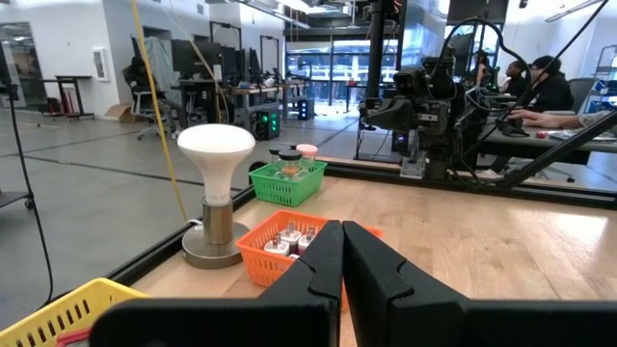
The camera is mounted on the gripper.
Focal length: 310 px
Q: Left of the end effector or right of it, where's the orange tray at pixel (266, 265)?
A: I'm going with left.
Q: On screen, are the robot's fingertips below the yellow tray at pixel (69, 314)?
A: No.
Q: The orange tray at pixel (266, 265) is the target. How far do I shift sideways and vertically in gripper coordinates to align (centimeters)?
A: Move 6.0 centimeters left and 15.3 centimeters down.
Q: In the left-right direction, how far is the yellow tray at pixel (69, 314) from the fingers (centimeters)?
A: 22.2 centimeters left, more or less.
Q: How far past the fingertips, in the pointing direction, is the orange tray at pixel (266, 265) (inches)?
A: 7.6 inches forward.
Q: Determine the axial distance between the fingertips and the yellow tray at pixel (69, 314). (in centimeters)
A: Something like 11.6 centimeters.
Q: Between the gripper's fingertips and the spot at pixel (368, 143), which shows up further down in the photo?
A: The gripper's fingertips are further down in the photo.
